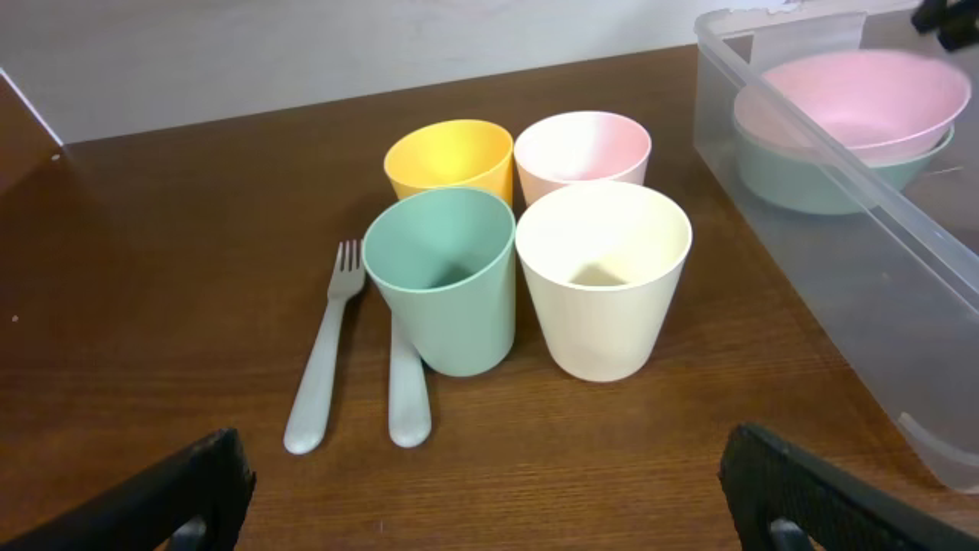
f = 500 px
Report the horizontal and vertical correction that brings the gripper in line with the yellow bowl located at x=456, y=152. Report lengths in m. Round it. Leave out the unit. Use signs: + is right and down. [-0.02, +0.00]
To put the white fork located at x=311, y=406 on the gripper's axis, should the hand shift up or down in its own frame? down
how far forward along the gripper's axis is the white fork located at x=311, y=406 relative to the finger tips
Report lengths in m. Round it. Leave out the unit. 0.14
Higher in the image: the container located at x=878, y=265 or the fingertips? the container located at x=878, y=265
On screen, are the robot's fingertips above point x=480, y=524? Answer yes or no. yes
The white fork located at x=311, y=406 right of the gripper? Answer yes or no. no
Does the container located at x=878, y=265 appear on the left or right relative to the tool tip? right
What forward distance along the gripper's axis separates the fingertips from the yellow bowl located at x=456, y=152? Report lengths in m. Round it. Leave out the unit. 0.26
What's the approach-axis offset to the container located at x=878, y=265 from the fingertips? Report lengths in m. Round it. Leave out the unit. 0.12
